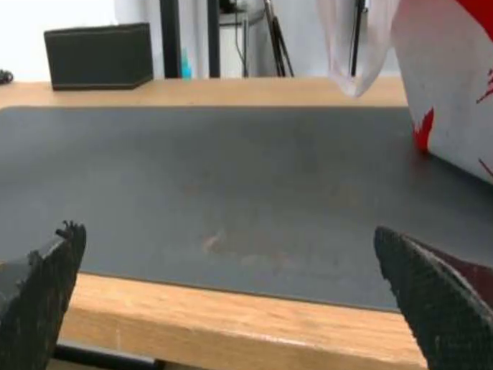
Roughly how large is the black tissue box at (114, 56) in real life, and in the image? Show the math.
Actual size ≈ 22.2 cm
Endpoints: (49, 62), (151, 54)
Apparent size = √((151 − 49)² + (62 − 54)²) = 102 px
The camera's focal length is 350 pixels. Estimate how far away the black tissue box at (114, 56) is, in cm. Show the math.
Distance = focal length × actual size / apparent size = 350 × 22.2 / 102 = 76.2 cm
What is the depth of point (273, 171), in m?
0.378
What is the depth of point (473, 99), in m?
0.286
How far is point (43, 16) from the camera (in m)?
0.868
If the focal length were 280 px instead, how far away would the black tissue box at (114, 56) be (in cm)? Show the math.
Distance = focal length × actual size / apparent size = 280 × 22.2 / 102 = 60.9 cm
